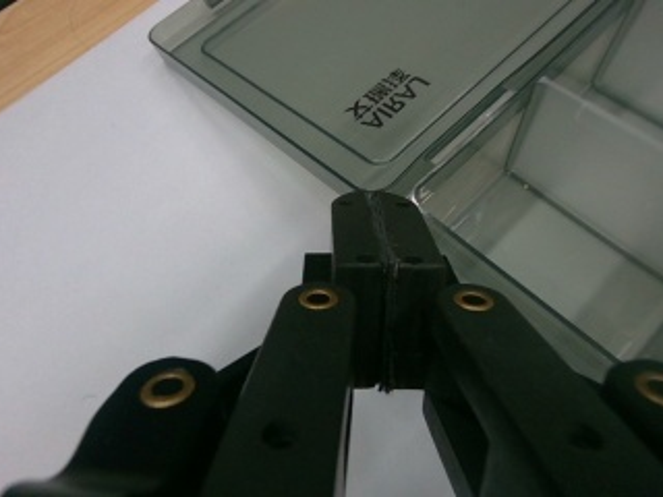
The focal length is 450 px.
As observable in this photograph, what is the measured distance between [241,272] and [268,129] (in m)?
0.052

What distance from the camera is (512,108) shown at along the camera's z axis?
0.113 m

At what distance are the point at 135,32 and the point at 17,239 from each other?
105 millimetres

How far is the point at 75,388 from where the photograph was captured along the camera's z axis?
139mm

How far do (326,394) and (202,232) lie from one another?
11.1 cm

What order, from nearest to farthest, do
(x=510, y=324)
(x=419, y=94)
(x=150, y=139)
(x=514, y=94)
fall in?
(x=510, y=324)
(x=514, y=94)
(x=419, y=94)
(x=150, y=139)

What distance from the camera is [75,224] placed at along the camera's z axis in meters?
0.165

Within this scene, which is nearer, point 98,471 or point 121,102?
point 98,471

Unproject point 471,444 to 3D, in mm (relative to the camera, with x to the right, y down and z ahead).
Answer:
(23, 32, 72)

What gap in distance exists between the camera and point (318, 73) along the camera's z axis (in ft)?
0.543

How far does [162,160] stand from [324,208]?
0.067m

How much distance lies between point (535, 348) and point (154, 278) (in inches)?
4.91

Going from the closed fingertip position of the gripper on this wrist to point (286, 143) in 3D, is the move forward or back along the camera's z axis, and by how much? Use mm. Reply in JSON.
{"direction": "forward", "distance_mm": 47}

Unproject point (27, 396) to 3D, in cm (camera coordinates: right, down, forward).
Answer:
(-9.4, 4.6, 14.0)

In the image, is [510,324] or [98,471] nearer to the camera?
[98,471]

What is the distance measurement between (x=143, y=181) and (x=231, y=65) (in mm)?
56

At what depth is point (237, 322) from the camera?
0.142 meters

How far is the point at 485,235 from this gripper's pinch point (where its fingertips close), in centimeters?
5.4

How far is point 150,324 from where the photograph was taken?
0.145 metres

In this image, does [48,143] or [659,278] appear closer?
[659,278]

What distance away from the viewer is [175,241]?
6.16 inches

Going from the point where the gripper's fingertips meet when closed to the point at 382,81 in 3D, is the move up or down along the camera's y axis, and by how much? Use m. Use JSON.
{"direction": "up", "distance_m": 0.052}

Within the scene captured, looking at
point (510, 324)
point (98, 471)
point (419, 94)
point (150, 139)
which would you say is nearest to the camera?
point (98, 471)

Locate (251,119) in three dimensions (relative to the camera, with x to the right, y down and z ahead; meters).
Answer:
(-0.029, -0.048, 0.165)

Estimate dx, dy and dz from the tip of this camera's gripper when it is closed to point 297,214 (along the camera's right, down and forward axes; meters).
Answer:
(-0.018, -0.007, 0.047)

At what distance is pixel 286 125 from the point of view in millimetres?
156

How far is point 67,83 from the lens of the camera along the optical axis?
19.5cm
